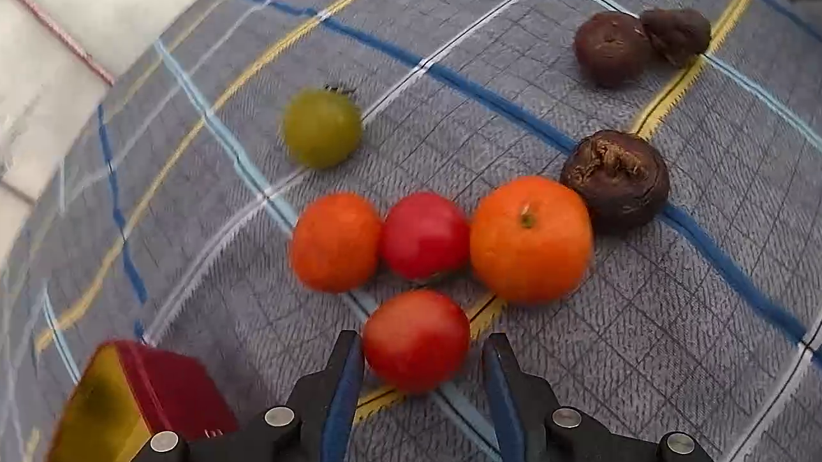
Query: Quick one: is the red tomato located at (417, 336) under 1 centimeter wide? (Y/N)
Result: N
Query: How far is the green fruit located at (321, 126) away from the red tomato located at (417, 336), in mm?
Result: 98 millimeters
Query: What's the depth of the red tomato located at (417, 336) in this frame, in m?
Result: 0.109 meters
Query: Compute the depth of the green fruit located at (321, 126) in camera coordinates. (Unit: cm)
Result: 15.7 centimeters
